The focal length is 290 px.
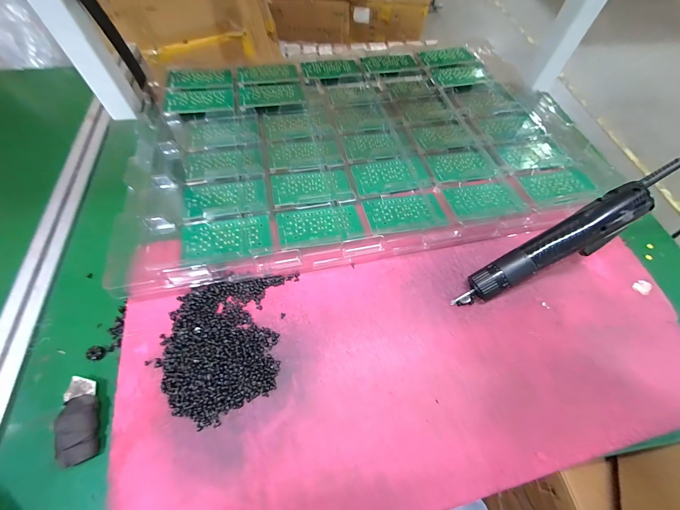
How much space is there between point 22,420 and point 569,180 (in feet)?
2.322

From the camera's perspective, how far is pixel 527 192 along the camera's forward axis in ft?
1.346

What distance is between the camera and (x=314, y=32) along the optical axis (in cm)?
184.6

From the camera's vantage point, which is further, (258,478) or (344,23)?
(344,23)

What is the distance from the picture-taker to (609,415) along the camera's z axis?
0.284m

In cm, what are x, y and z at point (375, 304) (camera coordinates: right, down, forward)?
(4.2, 5.8, 33.5)

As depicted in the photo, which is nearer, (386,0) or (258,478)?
(258,478)

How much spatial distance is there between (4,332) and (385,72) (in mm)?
664

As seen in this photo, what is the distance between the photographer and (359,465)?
10.23 inches

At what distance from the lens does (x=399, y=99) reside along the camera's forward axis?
51.1cm

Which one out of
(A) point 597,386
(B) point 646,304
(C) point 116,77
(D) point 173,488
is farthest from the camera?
(C) point 116,77

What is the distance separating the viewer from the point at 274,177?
0.410 meters

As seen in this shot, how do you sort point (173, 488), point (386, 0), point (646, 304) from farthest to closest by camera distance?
point (386, 0) → point (646, 304) → point (173, 488)

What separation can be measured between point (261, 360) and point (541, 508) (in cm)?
60.6

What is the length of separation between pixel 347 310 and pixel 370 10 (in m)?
2.197

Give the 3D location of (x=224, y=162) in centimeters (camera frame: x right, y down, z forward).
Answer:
(-16.8, -13.5, 42.3)

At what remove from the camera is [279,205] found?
1.261 feet

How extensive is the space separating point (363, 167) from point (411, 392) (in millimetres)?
303

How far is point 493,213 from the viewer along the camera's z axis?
38.8 cm

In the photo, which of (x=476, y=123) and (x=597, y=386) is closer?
(x=597, y=386)

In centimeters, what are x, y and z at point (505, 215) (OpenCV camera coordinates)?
(21.9, -5.3, 38.5)

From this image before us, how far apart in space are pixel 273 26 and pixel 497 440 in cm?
161.2

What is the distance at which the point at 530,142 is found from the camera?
0.457 meters
